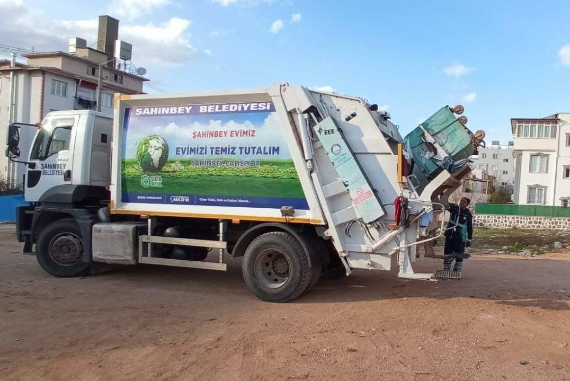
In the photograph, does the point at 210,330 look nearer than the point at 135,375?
No

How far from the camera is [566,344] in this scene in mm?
4992

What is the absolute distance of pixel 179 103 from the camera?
7207 mm

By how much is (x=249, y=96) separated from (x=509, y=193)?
54.2 meters

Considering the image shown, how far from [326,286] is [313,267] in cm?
140

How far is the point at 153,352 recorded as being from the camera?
15.1ft

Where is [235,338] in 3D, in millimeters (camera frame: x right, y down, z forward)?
(-533, 1596, 5016)

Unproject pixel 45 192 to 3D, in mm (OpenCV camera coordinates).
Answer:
(-4216, 37, 8219)

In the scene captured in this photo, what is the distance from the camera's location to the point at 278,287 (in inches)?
260

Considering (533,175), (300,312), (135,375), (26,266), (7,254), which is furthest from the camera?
(533,175)

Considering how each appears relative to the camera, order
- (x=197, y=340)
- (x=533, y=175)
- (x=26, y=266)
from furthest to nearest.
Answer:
(x=533, y=175)
(x=26, y=266)
(x=197, y=340)

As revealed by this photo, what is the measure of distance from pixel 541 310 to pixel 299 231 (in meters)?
3.49

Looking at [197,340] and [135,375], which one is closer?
[135,375]

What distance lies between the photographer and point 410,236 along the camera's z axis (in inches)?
241

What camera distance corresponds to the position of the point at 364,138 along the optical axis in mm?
6277

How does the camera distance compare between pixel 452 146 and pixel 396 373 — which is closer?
pixel 396 373

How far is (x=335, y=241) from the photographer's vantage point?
20.7 ft

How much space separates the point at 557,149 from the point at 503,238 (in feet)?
71.2

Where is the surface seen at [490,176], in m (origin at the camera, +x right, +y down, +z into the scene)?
(20.90, -1.40, 47.47)

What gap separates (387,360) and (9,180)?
37366 millimetres

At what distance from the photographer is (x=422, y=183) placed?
6.40 meters

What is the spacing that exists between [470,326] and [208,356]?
313cm

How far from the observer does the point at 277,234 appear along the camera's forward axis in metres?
6.57
